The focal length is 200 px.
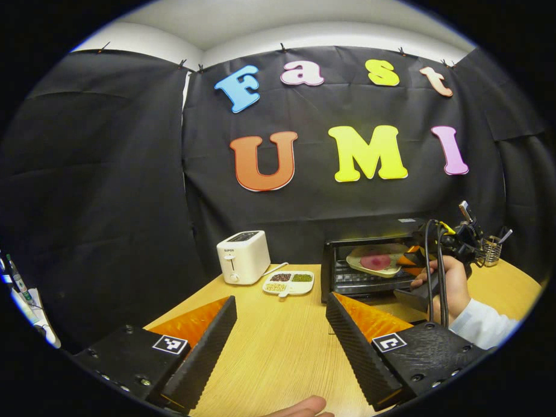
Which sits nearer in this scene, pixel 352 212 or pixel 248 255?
pixel 248 255

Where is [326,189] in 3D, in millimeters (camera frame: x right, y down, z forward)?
(200, -90, 778)

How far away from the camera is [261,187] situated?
82.2 cm

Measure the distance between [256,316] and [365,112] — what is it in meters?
0.99

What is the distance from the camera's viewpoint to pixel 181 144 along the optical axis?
82.4 centimetres

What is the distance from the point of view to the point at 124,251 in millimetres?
546

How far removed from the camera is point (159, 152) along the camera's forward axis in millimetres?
696

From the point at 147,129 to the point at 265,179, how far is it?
1.974 ft

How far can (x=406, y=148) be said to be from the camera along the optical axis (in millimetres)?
685

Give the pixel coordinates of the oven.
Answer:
(365, 268)

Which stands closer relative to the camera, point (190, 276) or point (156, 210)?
point (156, 210)

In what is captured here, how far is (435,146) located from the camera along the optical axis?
627 mm

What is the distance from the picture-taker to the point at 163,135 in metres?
0.71

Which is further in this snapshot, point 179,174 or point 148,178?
point 179,174

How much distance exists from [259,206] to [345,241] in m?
0.50

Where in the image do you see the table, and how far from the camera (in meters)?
[273,349], 0.274 meters

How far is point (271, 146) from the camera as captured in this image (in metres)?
0.81

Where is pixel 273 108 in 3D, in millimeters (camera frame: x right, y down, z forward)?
(-22, -538, 796)
